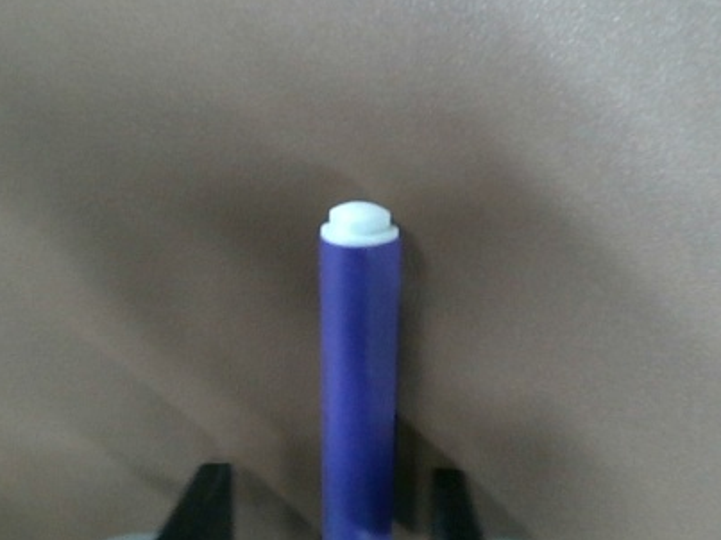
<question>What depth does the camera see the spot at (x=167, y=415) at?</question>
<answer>roughly 15.6 cm</answer>
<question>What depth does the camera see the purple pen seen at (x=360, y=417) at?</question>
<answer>roughly 13.8 cm</answer>
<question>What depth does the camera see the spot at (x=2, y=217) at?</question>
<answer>roughly 14.6 cm</answer>
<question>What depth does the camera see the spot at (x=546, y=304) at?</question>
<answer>roughly 13.9 cm</answer>
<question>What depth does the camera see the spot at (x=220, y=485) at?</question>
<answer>roughly 15.2 cm</answer>
